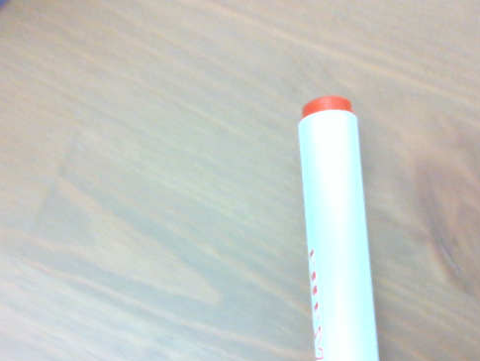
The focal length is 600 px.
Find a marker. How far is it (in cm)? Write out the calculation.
Pixel: (339, 288)
Edge pixels: (310, 289), (371, 285)
Span in the image = sqrt((371 - 310)**2 + (289 - 285)**2) = 61 px
Physical span ~ 1.6 cm
Depth = focal length * physical span / span in the image = 600 * 1.6 / 61 = 15.7 cm
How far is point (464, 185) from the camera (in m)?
0.178
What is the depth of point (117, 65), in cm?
18.6
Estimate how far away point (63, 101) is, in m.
0.184
